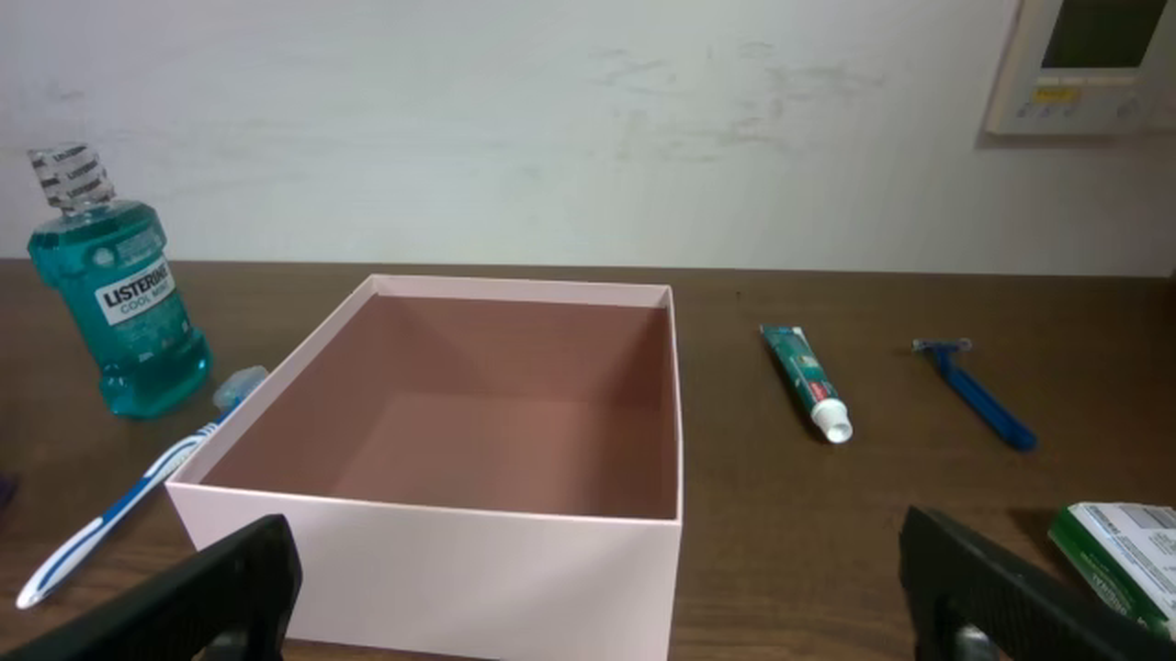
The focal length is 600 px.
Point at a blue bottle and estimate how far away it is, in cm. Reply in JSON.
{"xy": [96, 248], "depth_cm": 35.8}
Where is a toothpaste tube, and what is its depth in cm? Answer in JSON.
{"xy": [827, 410], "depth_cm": 37.8}
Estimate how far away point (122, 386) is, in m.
0.397
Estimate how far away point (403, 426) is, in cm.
39.7
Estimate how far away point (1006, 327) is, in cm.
51.3
